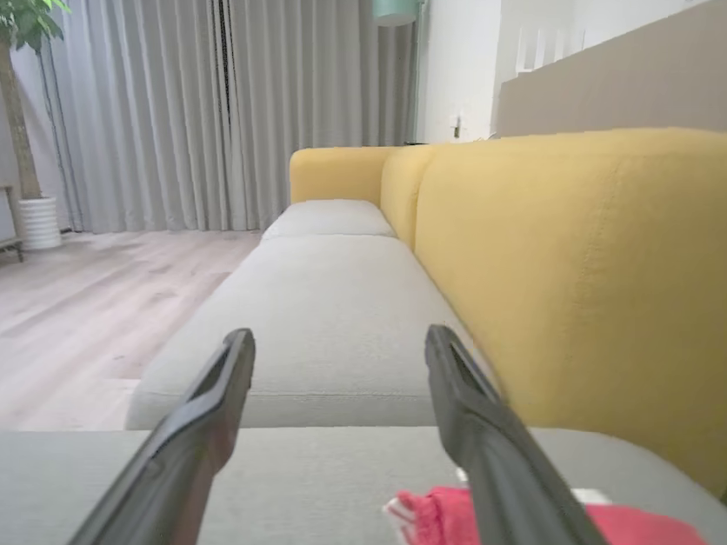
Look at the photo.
How far is the garment at column 630, row 541 from me, looking through this camera? (Unit: centimeters) Roughly is fine. Digits only. 24
whether the surface at column 71, row 436 is farther from the viewer than the surface at column 455, row 9
Reply YES or NO. NO
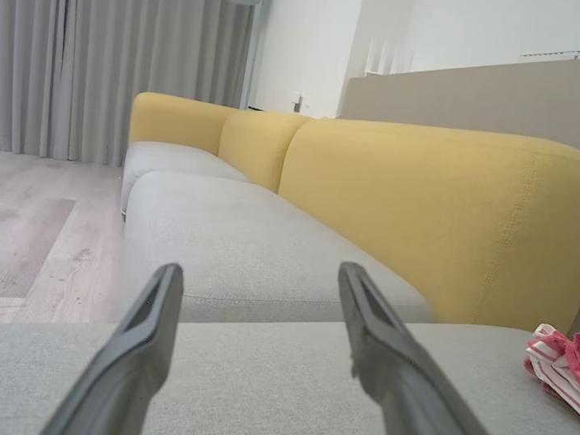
How far is the surface at column 85, row 54 from me, looking through this camera? (Unit: centimeters) Roughly is fine. Digits only. 321
whether the surface at column 272, row 11 is farther from the viewer than the surface at column 27, row 169
Reply YES or NO. YES
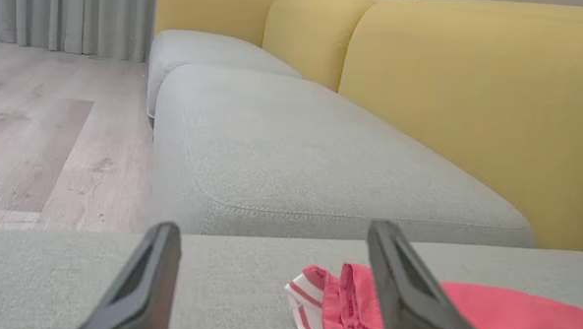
How far is the yellow backrest at column 555, row 98 from me, looking through this camera? (Unit: centimeters) Roughly is fine. Digits only. 82
whether the surface at column 458, row 30 is farther from the viewer than the surface at column 161, row 259
Reply YES or NO. YES
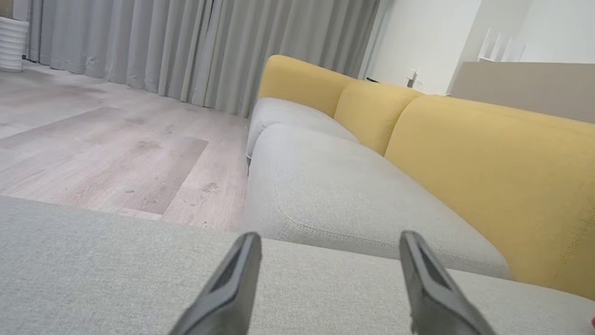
How far is the yellow backrest at column 538, row 193 from me, looking through this camera? (Unit: centimeters) Roughly is fine. Digits only. 77
whether the surface at column 351, row 43 is farther from the viewer than the surface at column 546, row 291
Reply YES or NO. YES
